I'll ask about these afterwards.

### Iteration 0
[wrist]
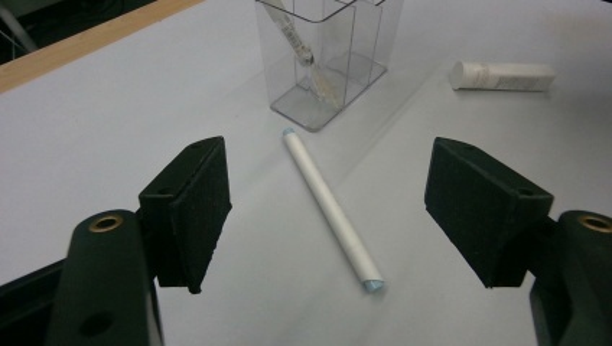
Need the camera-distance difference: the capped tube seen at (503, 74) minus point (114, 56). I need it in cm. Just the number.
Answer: -6.6
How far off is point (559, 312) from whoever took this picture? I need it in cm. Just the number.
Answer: 6.4
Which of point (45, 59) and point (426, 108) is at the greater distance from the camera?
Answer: point (45, 59)

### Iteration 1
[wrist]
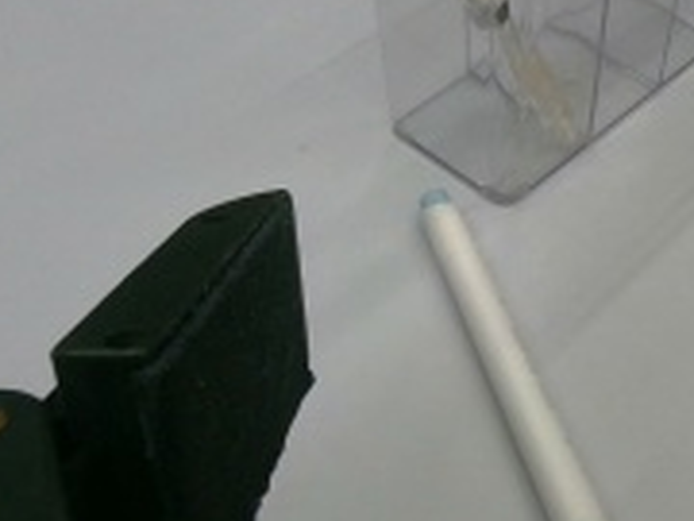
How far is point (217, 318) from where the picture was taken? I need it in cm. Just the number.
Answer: 8.6

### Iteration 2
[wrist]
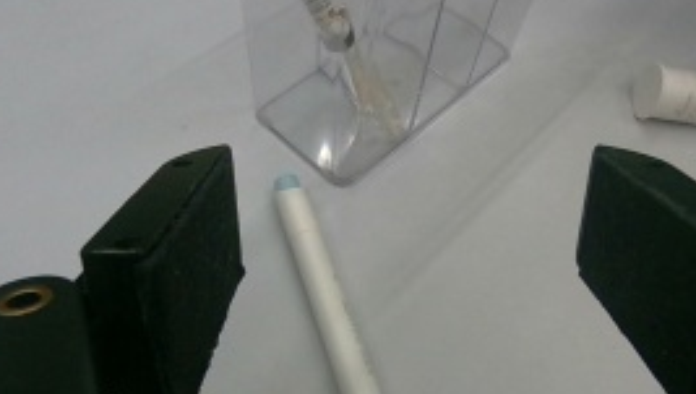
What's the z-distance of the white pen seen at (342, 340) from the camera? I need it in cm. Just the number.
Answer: 19.6
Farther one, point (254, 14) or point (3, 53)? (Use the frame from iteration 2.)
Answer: point (3, 53)

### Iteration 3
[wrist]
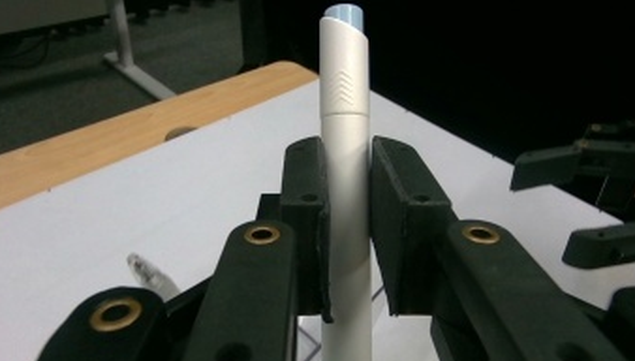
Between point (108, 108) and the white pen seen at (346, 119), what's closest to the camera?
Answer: white pen seen at (346, 119)
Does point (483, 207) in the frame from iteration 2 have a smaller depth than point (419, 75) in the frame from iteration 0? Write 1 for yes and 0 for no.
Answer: 1
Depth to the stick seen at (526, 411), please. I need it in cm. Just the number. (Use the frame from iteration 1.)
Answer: 21.7

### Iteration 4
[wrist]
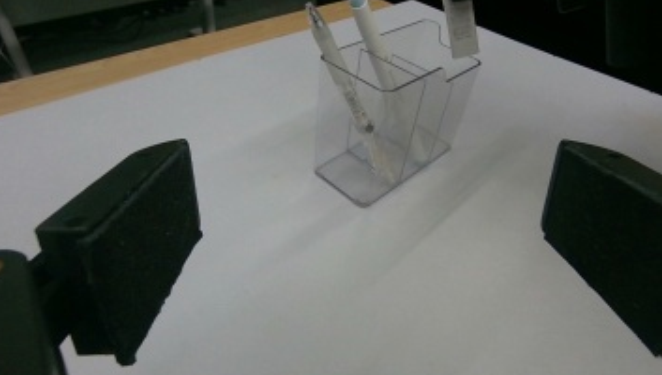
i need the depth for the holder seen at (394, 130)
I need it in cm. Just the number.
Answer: 27.8
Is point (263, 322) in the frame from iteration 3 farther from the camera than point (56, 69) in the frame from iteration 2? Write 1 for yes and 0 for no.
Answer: 0
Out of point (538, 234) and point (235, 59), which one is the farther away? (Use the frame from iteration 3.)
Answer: point (235, 59)
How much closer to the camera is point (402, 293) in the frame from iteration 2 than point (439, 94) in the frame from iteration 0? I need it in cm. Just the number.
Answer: 9.2
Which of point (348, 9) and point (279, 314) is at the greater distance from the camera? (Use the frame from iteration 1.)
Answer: point (348, 9)
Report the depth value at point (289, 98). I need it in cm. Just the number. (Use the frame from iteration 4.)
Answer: 42.2
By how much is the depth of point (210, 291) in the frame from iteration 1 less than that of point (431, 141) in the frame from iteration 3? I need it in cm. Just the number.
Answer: 41.8
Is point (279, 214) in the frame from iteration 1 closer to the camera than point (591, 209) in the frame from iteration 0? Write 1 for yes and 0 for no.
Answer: 1
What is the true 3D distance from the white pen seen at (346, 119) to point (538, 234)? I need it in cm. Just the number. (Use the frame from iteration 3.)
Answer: 38.5
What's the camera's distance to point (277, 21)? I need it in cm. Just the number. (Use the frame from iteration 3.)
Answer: 131.8
